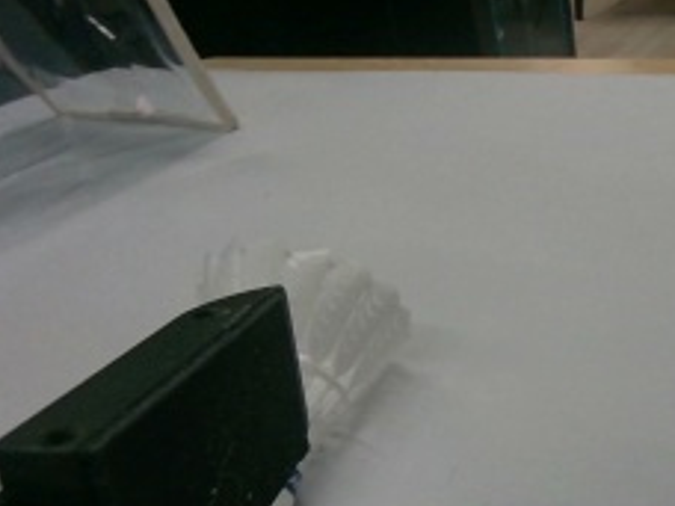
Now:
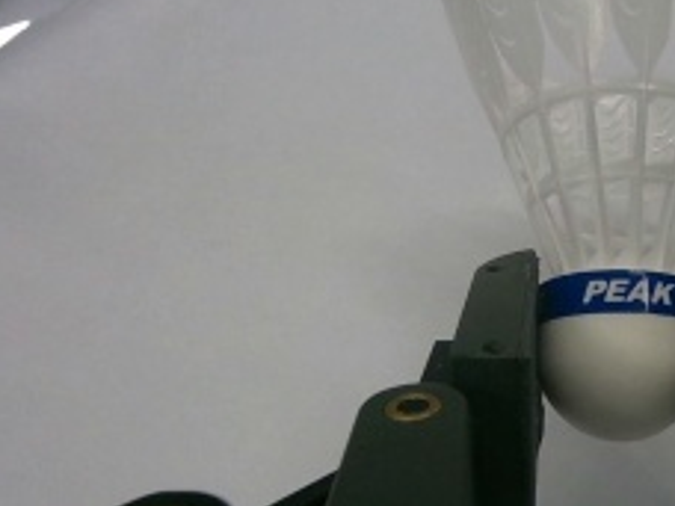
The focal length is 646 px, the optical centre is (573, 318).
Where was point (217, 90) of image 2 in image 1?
[56, 298]
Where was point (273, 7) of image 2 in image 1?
[122, 245]
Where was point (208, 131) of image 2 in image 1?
[36, 324]
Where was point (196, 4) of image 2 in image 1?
[67, 246]
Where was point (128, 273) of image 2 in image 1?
out of view
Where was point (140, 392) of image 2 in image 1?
out of view
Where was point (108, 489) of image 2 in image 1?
out of view
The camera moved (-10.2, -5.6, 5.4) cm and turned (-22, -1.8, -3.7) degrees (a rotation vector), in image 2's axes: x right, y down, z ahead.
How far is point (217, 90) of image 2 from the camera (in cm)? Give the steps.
In image 1: (56, 298)
Lens distortion: small
Without the rotation = (56, 298) rotated by (22, 1.8, 3.7) degrees = (49, 0)
Disparity in x = 49 - 217 = -168 px
Pixels from centre = 49 - 573 = -524 px
Depth = (focal length × move right - pixels from centre × move ahead) / disparity = (646 × (-10.2) - (-524) × 5.4) / (-168) = (-6589.2 - (-2829.6)) / (-168) = -3759.6 / (-168) = 22.4 cm
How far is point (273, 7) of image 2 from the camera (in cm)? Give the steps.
In image 1: (122, 245)
Lens distortion: small
Without the rotation = (122, 245) rotated by (22, 1.8, 3.7) degrees = (107, -61)
Disparity in x = 107 - 273 = -166 px
Pixels from centre = 107 - 573 = -466 px
Depth = (focal length × move right - pixels from centre × move ahead) / disparity = (646 × (-10.2) - (-466) × 5.4) / (-166) = (-6589.2 - (-2516.4)) / (-166) = -4072.8 / (-166) = 24.5 cm
